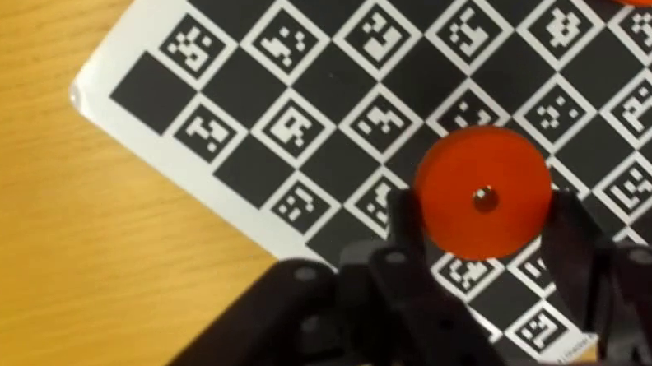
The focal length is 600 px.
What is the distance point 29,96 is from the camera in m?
0.22

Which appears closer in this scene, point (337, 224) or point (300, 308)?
point (300, 308)

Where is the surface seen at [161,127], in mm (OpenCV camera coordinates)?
(-52, -18, 197)

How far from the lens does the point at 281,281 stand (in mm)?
117

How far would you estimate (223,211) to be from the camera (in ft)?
0.68

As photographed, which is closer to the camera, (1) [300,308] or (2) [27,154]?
(1) [300,308]

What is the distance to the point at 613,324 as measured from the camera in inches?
4.65

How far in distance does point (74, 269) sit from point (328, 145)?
114mm

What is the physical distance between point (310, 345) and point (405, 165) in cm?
9.4

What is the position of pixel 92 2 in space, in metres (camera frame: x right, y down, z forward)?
(-0.077, -0.060, 0.203)

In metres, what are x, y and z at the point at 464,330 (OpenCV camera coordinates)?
(0.022, 0.023, 0.095)

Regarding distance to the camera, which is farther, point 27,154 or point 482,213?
point 27,154

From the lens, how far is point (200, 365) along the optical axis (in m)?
0.10

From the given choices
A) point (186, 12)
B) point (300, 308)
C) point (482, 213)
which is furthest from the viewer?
point (186, 12)

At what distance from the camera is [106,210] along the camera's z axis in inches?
9.06

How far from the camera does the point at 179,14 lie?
18.2 centimetres

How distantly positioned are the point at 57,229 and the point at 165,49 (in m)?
0.09

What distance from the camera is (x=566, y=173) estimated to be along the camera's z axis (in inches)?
7.76

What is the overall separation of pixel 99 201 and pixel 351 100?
0.10 metres

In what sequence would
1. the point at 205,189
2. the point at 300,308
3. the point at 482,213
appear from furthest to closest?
the point at 205,189, the point at 482,213, the point at 300,308

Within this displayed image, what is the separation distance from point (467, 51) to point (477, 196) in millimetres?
47

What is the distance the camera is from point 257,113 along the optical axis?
0.19m

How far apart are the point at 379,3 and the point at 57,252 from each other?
15.4 centimetres
